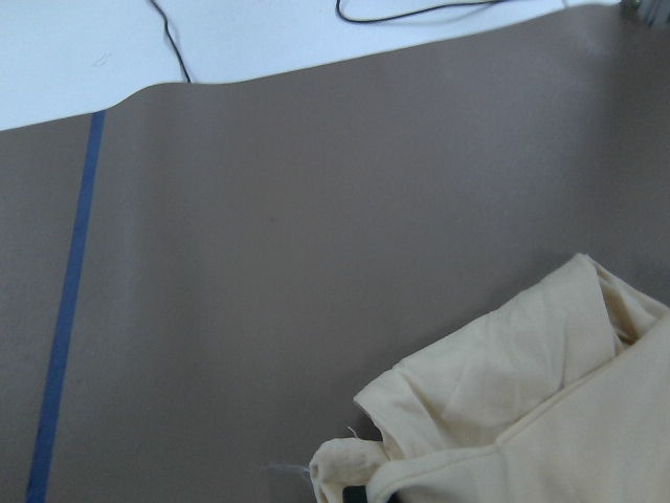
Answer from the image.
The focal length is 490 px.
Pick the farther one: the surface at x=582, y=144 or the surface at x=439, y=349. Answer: surface at x=582, y=144
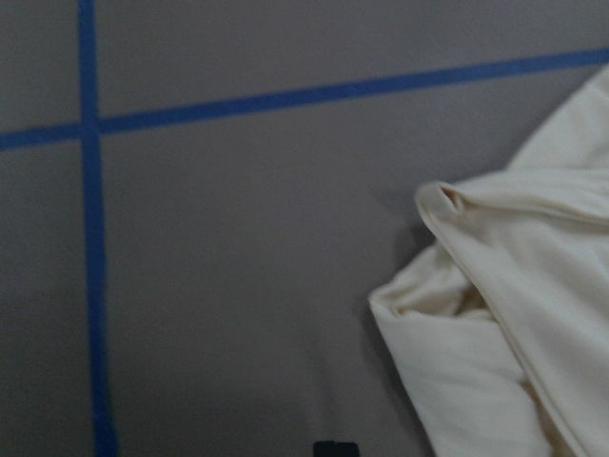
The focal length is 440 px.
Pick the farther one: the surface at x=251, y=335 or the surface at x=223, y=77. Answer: surface at x=223, y=77
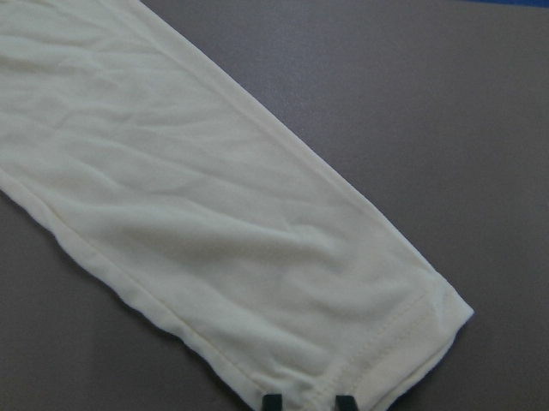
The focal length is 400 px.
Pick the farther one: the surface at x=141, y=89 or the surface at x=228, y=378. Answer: surface at x=141, y=89
